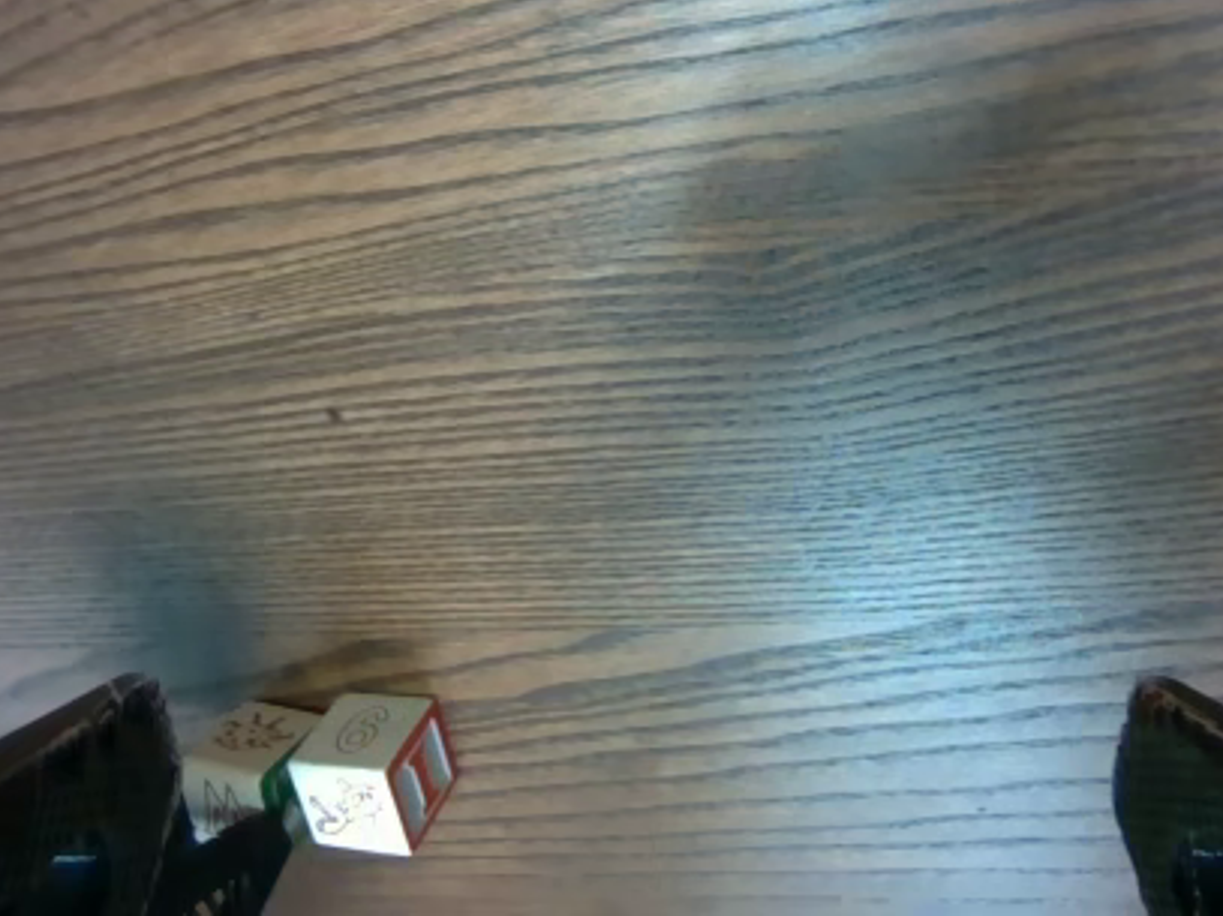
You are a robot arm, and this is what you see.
How broad is the pale block at pixel (371, 770)?
1.8 inches
